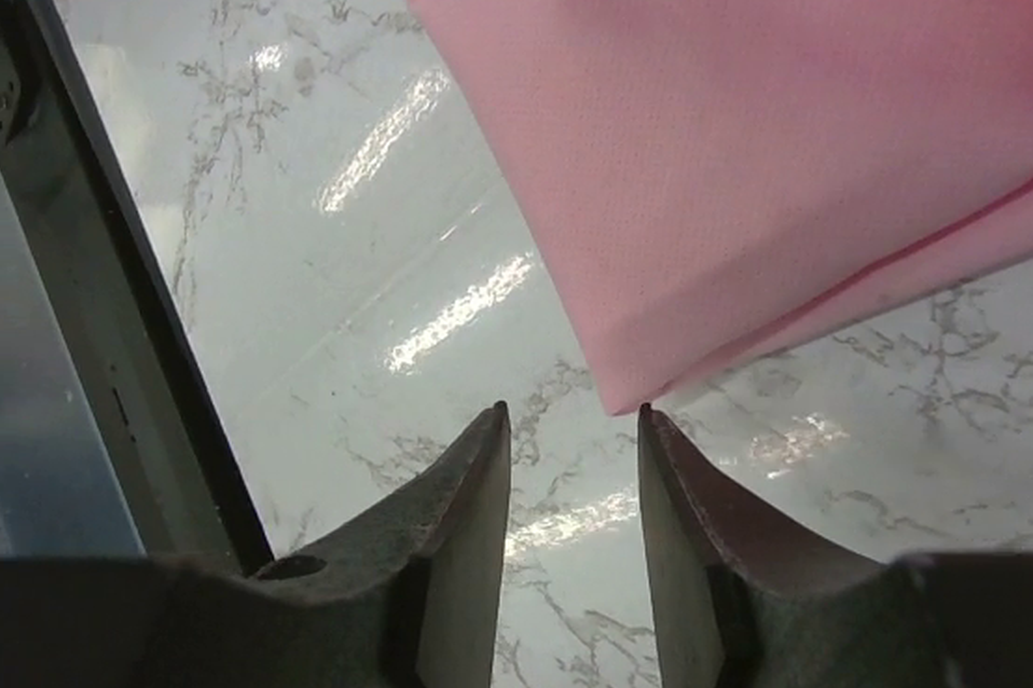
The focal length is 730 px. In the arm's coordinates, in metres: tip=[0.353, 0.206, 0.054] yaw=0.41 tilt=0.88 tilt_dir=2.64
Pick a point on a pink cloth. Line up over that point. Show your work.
Pink cloth: pixel (782, 107)
Going straight down, the gripper lands at: (643, 401)
Gap right in the image ≈ 0.031 m
Gap up in the image ≈ 0.065 m
Image right, in the arm's axes = (cos(yaw), sin(yaw)) = (cos(0.41), sin(0.41)) = (0.917, 0.399)
Image up, in the arm's axes = (-sin(yaw), cos(yaw)) = (-0.399, 0.917)
Move = gap right × image right + gap up × image up = 0.031 × (0.917, 0.399) + 0.065 × (-0.399, 0.917) = (0.002, 0.072) m
New position = tip + move = (0.353, 0.206) + (0.002, 0.072) = (0.355, 0.278) m
Length of the move = √(0.002² + 0.072²) = 0.072 m
Already lined up (within 0.02 m)? 0.072 ≥ 0.02, so no
